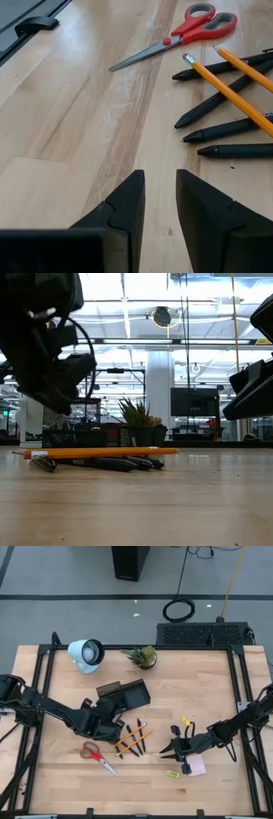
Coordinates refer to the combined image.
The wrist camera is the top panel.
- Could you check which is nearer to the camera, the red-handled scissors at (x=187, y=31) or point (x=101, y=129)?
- Looks like point (x=101, y=129).
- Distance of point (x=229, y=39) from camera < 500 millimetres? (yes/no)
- yes
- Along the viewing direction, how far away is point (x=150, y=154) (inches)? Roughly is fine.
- About 7 inches from the camera.
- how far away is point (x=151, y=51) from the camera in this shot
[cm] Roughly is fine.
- The depth is 28 centimetres.
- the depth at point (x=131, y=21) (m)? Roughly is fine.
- Somewhere near 0.35 metres.
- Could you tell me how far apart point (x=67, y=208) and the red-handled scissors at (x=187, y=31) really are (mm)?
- Looks like 251 millimetres.
